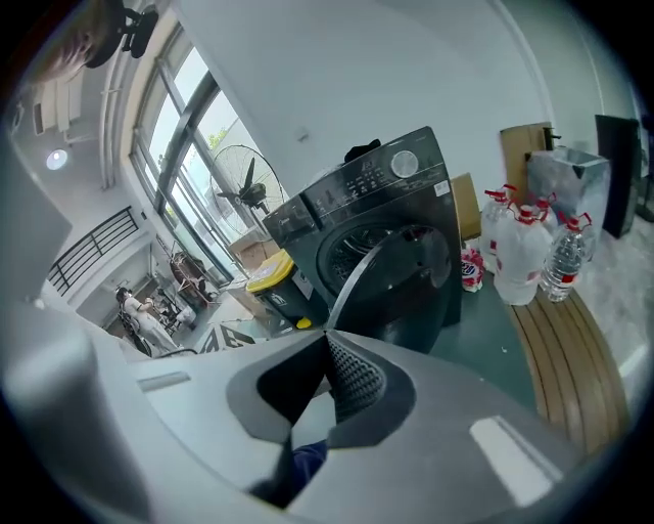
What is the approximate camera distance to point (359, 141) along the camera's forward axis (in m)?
0.91

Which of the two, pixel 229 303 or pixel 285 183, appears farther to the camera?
pixel 229 303

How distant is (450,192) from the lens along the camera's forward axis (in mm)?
325

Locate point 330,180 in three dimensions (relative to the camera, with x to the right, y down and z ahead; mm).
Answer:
(15, -213, 398)

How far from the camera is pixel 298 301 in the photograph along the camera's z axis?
1013mm

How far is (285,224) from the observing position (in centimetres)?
51.3

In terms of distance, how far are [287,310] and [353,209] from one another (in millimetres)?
924

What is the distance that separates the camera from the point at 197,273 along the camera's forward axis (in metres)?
3.09

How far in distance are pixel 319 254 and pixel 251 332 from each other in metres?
1.48

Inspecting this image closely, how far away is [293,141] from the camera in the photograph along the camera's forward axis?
1024mm

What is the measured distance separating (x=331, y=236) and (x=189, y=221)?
354.4 centimetres

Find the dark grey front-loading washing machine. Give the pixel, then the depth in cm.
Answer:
(392, 194), 37.2 cm

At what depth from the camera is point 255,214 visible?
1.19 metres

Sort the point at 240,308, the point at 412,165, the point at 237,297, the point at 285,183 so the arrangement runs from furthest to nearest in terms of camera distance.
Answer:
the point at 240,308, the point at 237,297, the point at 285,183, the point at 412,165

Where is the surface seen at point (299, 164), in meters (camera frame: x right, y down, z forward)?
(-0.202, -0.753, 1.119)

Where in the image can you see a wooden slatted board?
[562,348]

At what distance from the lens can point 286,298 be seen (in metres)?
1.00

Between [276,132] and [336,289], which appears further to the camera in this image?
[276,132]

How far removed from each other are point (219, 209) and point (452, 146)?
2781mm
